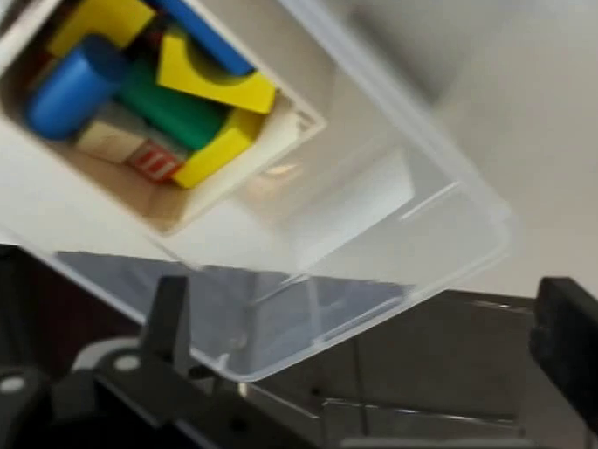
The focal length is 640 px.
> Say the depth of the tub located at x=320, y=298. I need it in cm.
38.8 cm.
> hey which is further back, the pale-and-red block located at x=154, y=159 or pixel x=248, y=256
Pixel x=248, y=256.
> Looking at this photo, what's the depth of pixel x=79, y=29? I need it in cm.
32.4 cm.
